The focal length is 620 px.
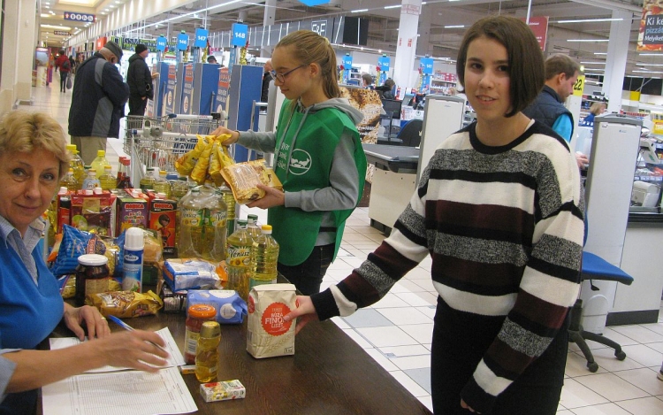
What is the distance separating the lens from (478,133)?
1448 millimetres

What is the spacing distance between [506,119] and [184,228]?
55.7 inches

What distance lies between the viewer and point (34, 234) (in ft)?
5.25

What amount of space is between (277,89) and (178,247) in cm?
442

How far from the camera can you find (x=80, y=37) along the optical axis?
57000 millimetres

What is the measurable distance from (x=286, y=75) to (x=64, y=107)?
60.7 ft

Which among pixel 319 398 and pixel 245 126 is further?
pixel 245 126

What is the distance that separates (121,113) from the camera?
23.5 feet

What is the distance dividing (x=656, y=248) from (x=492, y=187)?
4.25 meters

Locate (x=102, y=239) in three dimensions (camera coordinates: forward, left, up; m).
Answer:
(2.21, 0.82, -0.11)

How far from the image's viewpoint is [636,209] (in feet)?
16.3

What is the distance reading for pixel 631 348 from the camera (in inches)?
177

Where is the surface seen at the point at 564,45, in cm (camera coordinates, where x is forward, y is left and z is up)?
(2630, -994, 691)

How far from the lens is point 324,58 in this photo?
91.1 inches

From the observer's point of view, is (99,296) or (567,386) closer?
(99,296)

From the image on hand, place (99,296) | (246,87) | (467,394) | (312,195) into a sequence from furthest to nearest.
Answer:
(246,87) > (312,195) > (99,296) > (467,394)

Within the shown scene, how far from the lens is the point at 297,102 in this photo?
247cm

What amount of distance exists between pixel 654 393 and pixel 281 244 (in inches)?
110

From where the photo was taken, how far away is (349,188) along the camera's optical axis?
7.50 feet

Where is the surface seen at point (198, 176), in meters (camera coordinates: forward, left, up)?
(2.39, 0.52, 0.12)

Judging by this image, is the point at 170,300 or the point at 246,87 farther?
the point at 246,87

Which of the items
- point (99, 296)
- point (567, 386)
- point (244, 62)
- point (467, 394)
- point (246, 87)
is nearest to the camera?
point (467, 394)

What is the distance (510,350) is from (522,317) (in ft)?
0.25
